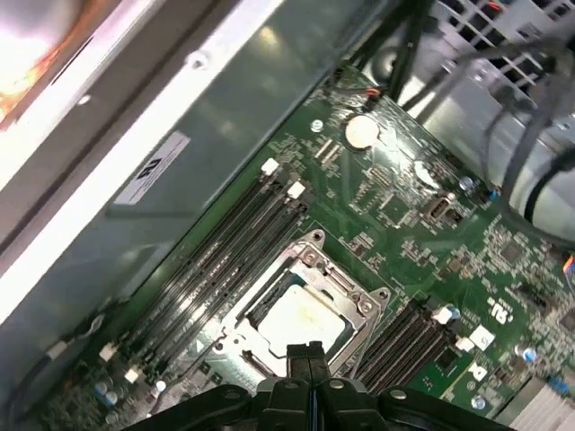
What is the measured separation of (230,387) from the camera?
0.351 feet

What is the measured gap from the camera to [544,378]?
22.7 centimetres

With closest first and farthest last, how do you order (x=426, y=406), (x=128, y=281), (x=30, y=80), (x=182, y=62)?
(x=182, y=62), (x=426, y=406), (x=128, y=281), (x=30, y=80)

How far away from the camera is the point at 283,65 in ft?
0.492

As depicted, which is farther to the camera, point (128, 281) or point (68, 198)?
point (128, 281)

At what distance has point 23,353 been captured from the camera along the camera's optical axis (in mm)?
148

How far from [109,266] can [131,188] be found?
0.190 feet

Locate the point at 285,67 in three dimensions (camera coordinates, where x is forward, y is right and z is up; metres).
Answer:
(0.155, 0.000, 0.066)

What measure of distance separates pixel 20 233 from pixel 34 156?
0.017m

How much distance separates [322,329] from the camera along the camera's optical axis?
0.218 metres

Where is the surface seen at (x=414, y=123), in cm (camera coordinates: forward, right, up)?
(22.4, 8.1, 6.0)

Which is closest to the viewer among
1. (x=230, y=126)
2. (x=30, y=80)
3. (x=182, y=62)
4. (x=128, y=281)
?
(x=182, y=62)

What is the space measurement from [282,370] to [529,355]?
0.153m

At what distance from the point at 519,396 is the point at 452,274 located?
0.088 meters

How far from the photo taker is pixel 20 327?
12.5 cm

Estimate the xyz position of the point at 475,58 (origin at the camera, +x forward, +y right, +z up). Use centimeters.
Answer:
(22.7, 12.2, 10.3)

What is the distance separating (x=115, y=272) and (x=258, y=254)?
3.31 inches

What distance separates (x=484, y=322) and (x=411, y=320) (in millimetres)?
48

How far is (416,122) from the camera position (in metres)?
0.224

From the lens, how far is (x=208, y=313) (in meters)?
0.225

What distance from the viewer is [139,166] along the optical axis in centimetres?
7.7

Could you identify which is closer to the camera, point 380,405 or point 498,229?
point 380,405

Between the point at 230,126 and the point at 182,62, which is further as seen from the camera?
the point at 230,126
